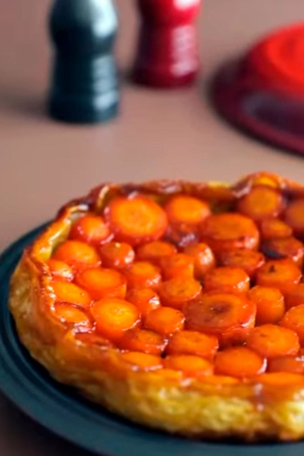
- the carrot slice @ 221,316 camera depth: 81.5 centimeters
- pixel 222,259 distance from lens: 88.8 centimeters
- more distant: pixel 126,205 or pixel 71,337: pixel 126,205
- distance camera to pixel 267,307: 83.5 centimeters
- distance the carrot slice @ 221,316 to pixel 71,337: 9.2 centimeters
